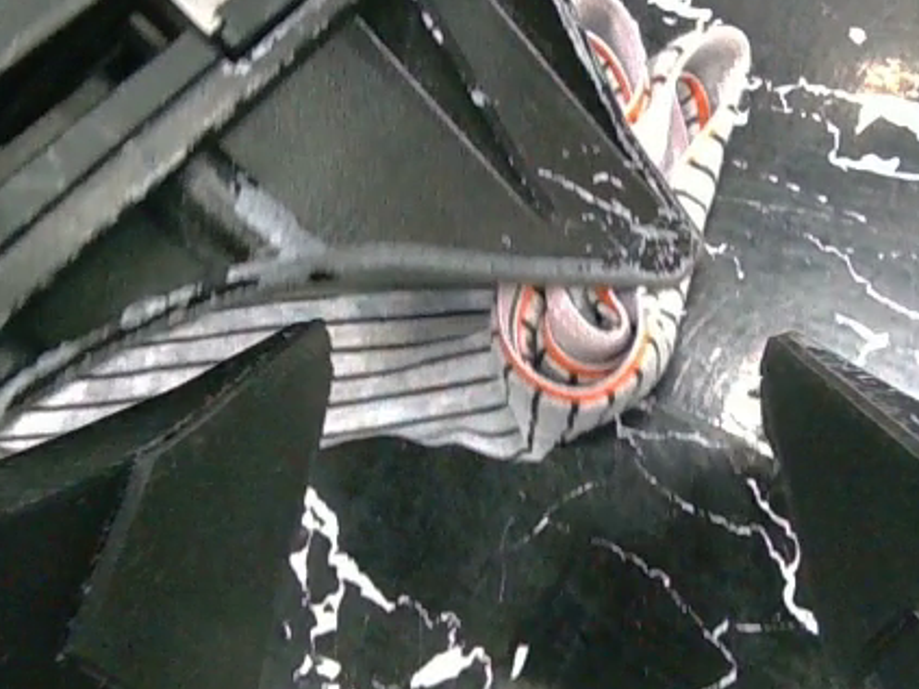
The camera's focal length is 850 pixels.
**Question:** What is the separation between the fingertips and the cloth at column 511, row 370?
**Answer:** 17 millimetres

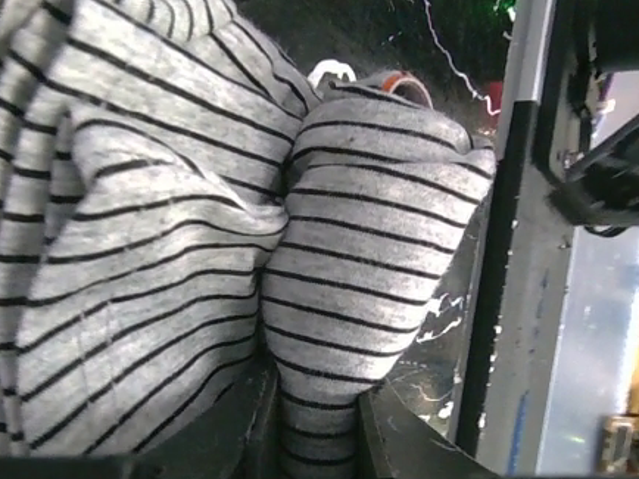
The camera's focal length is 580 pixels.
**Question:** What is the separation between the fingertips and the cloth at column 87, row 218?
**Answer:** 81 millimetres

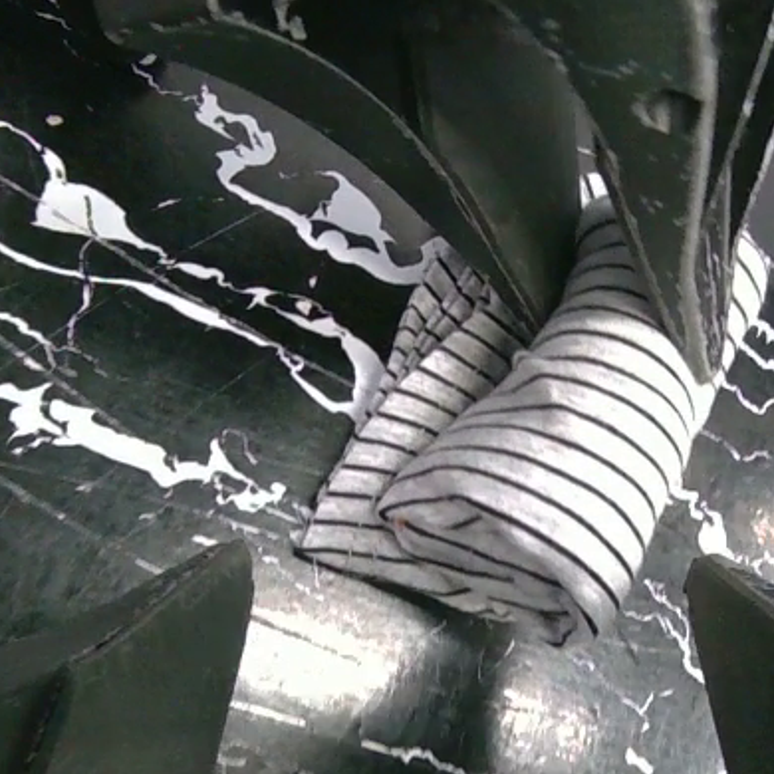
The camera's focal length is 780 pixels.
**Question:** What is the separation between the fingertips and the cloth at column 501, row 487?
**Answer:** 23 millimetres

